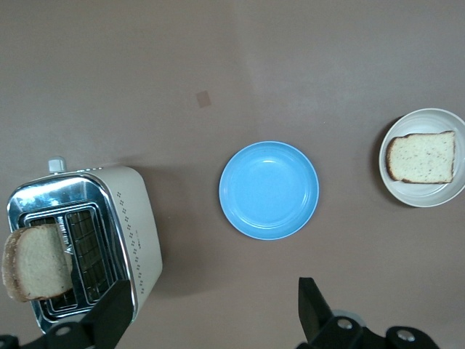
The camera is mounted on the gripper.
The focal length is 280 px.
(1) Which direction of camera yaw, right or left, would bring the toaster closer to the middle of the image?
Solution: left
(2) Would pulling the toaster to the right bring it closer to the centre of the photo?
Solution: yes
